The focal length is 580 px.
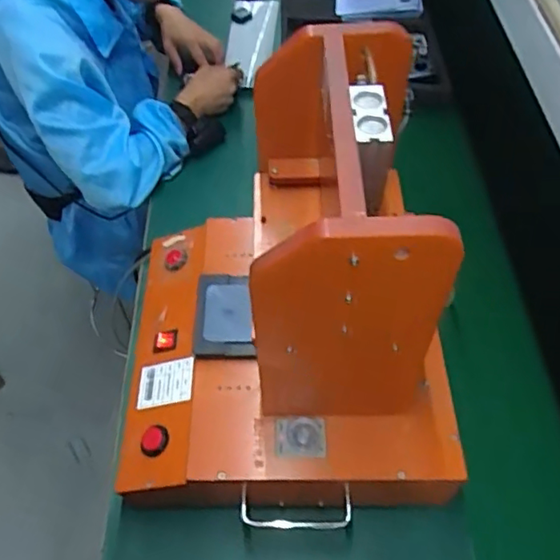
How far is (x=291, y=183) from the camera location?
0.59m

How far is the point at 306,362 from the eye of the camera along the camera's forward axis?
495 millimetres

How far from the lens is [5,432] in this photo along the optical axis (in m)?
1.50

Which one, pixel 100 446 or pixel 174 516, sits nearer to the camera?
pixel 174 516

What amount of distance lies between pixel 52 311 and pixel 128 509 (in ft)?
4.07

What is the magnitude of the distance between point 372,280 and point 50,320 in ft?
5.00

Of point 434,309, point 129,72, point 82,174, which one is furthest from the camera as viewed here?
point 129,72

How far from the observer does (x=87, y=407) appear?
1.54m

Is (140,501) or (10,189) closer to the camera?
(140,501)

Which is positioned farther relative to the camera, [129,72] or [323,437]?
[129,72]

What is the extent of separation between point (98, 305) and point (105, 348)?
0.489 ft

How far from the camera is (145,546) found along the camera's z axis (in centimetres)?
62.0

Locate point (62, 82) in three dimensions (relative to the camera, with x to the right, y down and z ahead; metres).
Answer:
(-0.310, -0.280, 0.799)

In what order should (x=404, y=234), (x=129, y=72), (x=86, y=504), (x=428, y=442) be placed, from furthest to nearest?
(x=86, y=504), (x=129, y=72), (x=428, y=442), (x=404, y=234)

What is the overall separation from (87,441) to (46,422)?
5.10 inches

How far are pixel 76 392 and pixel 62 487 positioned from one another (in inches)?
9.64

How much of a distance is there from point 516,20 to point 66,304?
5.084 ft

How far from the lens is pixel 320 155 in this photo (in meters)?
0.58

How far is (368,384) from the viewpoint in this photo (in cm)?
51.4

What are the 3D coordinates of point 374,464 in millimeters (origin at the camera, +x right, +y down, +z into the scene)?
(89, 174, 556)

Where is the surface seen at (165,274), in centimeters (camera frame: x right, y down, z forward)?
(-14.6, -0.7, 72.7)

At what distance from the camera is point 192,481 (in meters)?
0.56

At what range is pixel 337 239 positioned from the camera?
357mm
